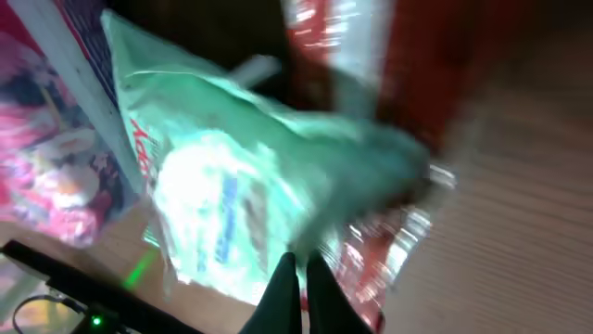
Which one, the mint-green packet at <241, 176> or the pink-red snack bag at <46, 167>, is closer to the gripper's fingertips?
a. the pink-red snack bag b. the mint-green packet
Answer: b
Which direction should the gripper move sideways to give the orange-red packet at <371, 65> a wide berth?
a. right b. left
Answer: b
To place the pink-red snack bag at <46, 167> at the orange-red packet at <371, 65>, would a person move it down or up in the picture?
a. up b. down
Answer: a
